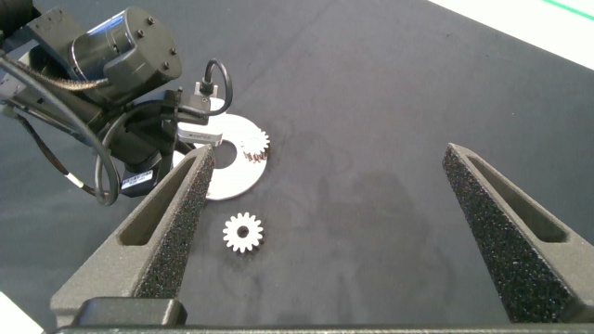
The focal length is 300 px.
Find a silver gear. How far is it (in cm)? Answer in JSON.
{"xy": [244, 236], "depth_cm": 40.9}
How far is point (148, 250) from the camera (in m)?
0.074
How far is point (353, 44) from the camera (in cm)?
55.5
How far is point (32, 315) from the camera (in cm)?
36.8
